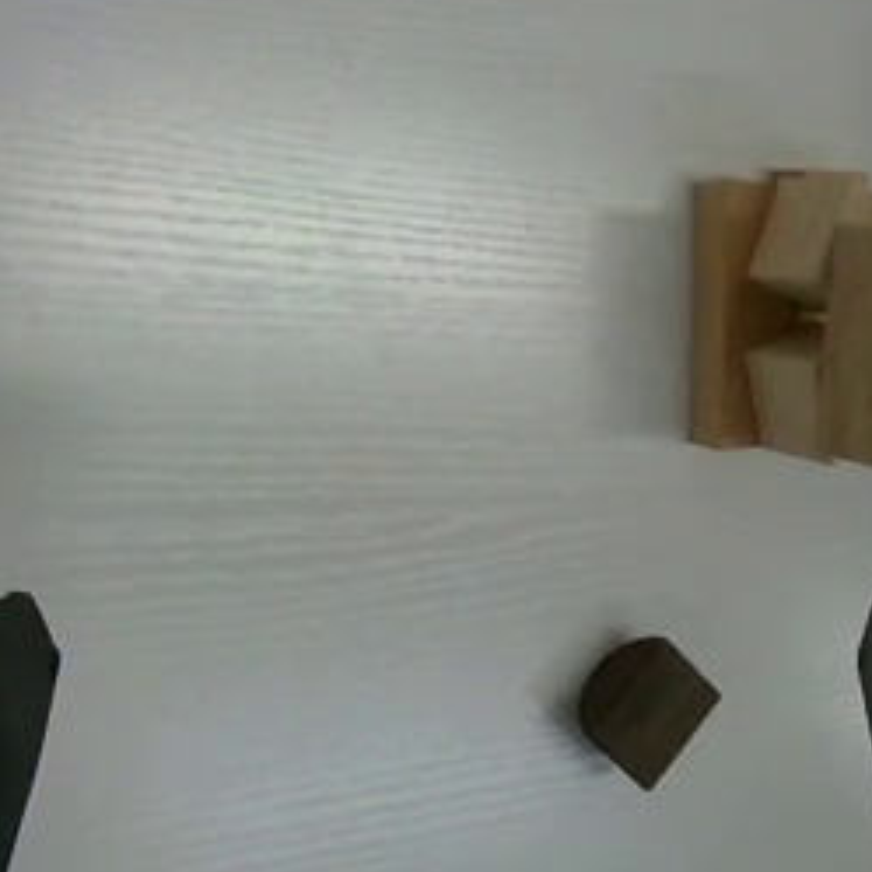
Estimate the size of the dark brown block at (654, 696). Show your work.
Actual span ≈ 3.4 cm
Edge pixels: (602, 749), (689, 662)
Apparent span = √((689 − 602)² + (749 − 662)²) = 123 px
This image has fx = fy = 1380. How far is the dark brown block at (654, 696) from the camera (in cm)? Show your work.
Distance from the camera = focal length × actual span ÷ apparent span = 1380 × 3.4 ÷ 123 = 38.1 cm
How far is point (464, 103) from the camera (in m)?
0.34
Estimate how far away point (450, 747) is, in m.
0.37
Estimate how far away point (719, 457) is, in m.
0.40
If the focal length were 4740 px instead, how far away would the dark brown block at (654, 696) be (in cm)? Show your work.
Distance from the camera = focal length × actual span ÷ apparent span = 4740 × 3.4 ÷ 123 = 131.0 cm
